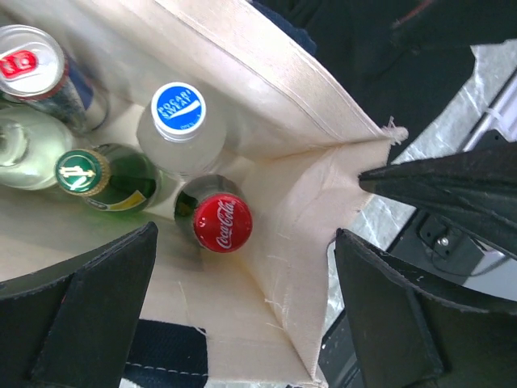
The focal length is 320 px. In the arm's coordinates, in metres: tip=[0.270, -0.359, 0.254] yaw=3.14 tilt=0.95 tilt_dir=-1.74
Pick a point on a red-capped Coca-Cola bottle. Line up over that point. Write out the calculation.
Red-capped Coca-Cola bottle: pixel (222, 222)
Going straight down, the gripper lands at: (244, 233)
Offset right in the picture ≈ -0.012 m
Offset up in the picture ≈ 0.005 m
Picture right, in the arm's axes = (cos(yaw), sin(yaw)) = (cos(3.14), sin(3.14)) = (-1.000, 0.002)
Picture up, in the arm's axes = (-sin(yaw), cos(yaw)) = (-0.002, -1.000)
Move = offset right · picture right + offset up · picture up = -0.012 · (-1.000, 0.002) + 0.005 · (-0.002, -1.000) = (0.012, -0.005) m
Goal = tip + move = (0.270, -0.359) + (0.012, -0.005) = (0.282, -0.364) m
Length of the move = √(0.012² + (-0.005)²) = 0.013 m
Lined up already (within 0.02 m)? 0.013 < 0.02, so yes
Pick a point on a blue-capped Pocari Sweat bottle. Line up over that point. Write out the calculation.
Blue-capped Pocari Sweat bottle: pixel (179, 108)
Going straight down, the gripper lands at: (244, 233)
Offset right in the picture ≈ -0.032 m
Offset up in the picture ≈ 0.066 m
Picture right, in the arm's axes = (cos(yaw), sin(yaw)) = (cos(3.14), sin(3.14)) = (-1.000, 0.002)
Picture up, in the arm's axes = (-sin(yaw), cos(yaw)) = (-0.002, -1.000)
Move = offset right · picture right + offset up · picture up = -0.032 · (-1.000, 0.002) + 0.066 · (-0.002, -1.000) = (0.032, -0.066) m
Goal = tip + move = (0.270, -0.359) + (0.032, -0.066) = (0.302, -0.425) m
Length of the move = √(0.032² + (-0.066)²) = 0.073 m
Lined up already (within 0.02 m)? 0.073 ≥ 0.02, so no
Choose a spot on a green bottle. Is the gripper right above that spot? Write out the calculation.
Green bottle: pixel (81, 172)
Going straight down, the gripper lands at: (244, 233)
Offset right in the picture ≈ -0.088 m
Offset up in the picture ≈ 0.032 m
Picture right, in the arm's axes = (cos(yaw), sin(yaw)) = (cos(3.14), sin(3.14)) = (-1.000, 0.002)
Picture up, in the arm's axes = (-sin(yaw), cos(yaw)) = (-0.002, -1.000)
Move = offset right · picture right + offset up · picture up = -0.088 · (-1.000, 0.002) + 0.032 · (-0.002, -1.000) = (0.088, -0.032) m
Goal = tip + move = (0.270, -0.359) + (0.088, -0.032) = (0.358, -0.391) m
Length of the move = √(0.088² + (-0.032)²) = 0.094 m
Lined up (within 0.02 m)? 0.094 ≥ 0.02, so no
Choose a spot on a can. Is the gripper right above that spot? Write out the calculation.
Can: pixel (28, 57)
Going straight down, the gripper lands at: (244, 233)
Offset right in the picture ≈ -0.141 m
Offset up in the picture ≈ 0.119 m
Picture right, in the arm's axes = (cos(yaw), sin(yaw)) = (cos(3.14), sin(3.14)) = (-1.000, 0.002)
Picture up, in the arm's axes = (-sin(yaw), cos(yaw)) = (-0.002, -1.000)
Move = offset right · picture right + offset up · picture up = -0.141 · (-1.000, 0.002) + 0.119 · (-0.002, -1.000) = (0.141, -0.119) m
Goal = tip + move = (0.270, -0.359) + (0.141, -0.119) = (0.411, -0.478) m
Length of the move = √(0.141² + (-0.119)²) = 0.185 m
Lined up (within 0.02 m)? 0.185 ≥ 0.02, so no
